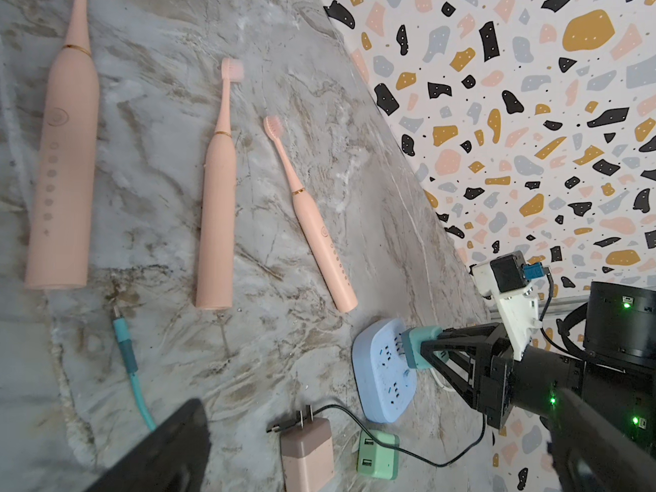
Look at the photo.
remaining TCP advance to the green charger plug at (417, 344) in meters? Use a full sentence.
In the gripper's forward direction, the gap from the tips to the green charger plug at (417, 344) measures 0.232 metres.
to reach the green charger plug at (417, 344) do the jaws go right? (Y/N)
Y
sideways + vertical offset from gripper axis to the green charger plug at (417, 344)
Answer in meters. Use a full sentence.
To center the green charger plug at (417, 344) on the tool axis, the gripper moves 0.051 metres right and 0.212 metres down.
